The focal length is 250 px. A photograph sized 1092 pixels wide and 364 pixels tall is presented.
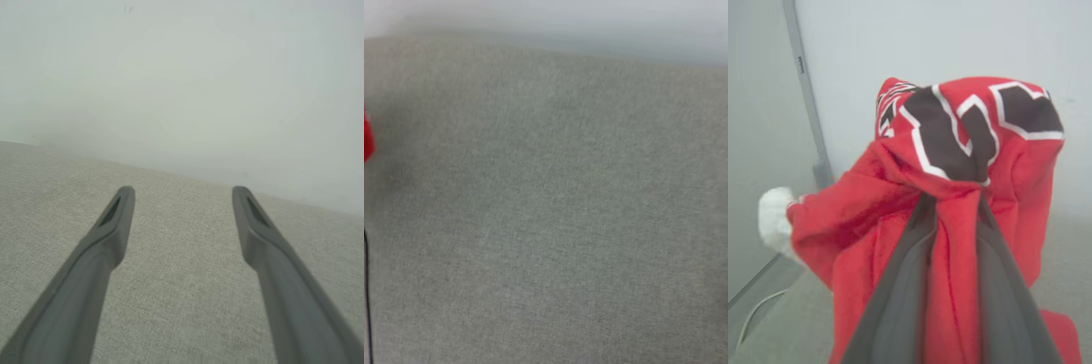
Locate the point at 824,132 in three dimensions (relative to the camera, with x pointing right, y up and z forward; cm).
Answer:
(-24.2, 14.3, 76.6)

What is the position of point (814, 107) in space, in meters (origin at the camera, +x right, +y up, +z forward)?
(-0.256, 0.204, 0.726)

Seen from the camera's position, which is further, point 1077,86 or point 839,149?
point 839,149

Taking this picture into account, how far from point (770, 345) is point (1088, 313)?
335 mm

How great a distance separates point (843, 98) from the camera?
0.708m

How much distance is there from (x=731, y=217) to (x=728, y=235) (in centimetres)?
3.8

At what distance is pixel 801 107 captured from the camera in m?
0.648

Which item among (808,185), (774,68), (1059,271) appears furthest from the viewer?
(808,185)

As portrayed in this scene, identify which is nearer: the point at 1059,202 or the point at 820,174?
the point at 1059,202

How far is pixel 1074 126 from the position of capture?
1.415 feet

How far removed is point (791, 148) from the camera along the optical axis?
0.662m

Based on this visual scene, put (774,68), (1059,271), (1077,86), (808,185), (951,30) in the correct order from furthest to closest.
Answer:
(808,185)
(774,68)
(951,30)
(1077,86)
(1059,271)

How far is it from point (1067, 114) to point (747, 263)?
0.791 metres

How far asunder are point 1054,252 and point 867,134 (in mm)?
573

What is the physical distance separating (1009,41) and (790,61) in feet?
1.540

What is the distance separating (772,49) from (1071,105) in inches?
23.83

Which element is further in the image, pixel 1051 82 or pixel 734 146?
pixel 734 146

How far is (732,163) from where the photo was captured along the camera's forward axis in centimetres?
55.4

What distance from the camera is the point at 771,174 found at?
0.635m

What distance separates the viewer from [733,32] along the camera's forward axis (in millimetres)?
476

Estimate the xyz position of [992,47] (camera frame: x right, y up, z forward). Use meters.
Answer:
(0.154, 0.257, 0.443)

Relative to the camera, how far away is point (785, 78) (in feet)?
1.938

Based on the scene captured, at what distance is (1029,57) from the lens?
416 millimetres
